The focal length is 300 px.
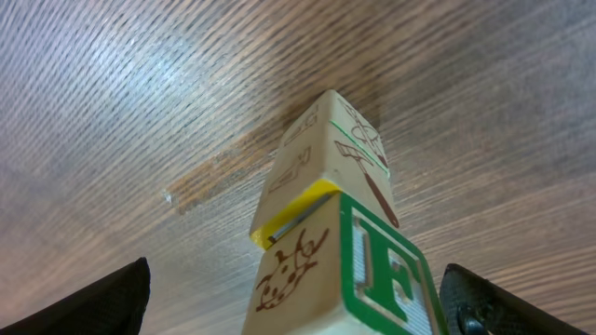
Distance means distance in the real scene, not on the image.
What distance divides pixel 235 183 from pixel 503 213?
129 mm

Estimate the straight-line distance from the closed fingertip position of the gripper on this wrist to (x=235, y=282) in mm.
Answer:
114

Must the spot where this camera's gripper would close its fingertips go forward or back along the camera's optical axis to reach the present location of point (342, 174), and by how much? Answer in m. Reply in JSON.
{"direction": "back", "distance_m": 0.020}

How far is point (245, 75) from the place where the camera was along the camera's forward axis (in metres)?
0.12

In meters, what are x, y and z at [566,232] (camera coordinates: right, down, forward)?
(0.130, 0.031, 0.143)

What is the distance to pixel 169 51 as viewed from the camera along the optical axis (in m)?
0.12

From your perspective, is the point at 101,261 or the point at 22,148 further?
the point at 101,261

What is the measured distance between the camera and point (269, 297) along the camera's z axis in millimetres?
65

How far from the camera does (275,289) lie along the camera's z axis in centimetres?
6.5

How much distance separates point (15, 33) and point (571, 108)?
21.7cm

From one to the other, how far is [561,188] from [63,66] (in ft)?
0.72

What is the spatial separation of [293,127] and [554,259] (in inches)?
5.94

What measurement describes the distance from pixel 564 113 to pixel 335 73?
0.286 ft

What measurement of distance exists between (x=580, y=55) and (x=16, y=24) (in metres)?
0.21

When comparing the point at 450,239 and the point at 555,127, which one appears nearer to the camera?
the point at 555,127

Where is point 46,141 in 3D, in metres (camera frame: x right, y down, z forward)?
(-0.124, -0.013, 0.149)

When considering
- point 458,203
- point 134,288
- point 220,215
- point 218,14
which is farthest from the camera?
point 220,215

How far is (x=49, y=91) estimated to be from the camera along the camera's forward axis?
0.437ft

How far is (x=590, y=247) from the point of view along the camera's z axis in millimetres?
146

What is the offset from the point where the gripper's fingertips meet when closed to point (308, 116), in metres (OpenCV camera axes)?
(0.005, -0.054, 0.018)

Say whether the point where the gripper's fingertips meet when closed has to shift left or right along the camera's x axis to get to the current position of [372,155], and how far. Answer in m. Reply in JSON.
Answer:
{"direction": "right", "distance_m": 0.025}

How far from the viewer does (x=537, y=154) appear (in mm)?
123

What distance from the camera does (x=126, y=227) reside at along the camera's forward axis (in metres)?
0.18

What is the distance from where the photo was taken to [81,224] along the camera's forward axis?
181mm

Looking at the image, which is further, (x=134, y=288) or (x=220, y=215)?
(x=220, y=215)

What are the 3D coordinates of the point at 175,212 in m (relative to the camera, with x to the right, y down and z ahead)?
(-0.066, 0.025, 0.166)

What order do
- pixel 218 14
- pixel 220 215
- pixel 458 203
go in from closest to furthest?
pixel 218 14 → pixel 458 203 → pixel 220 215
